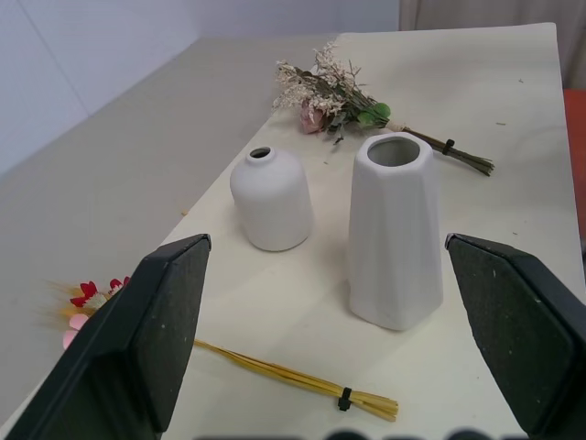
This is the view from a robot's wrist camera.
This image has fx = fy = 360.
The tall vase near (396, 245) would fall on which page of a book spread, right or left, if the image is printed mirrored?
left

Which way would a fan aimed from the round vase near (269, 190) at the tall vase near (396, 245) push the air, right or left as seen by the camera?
right

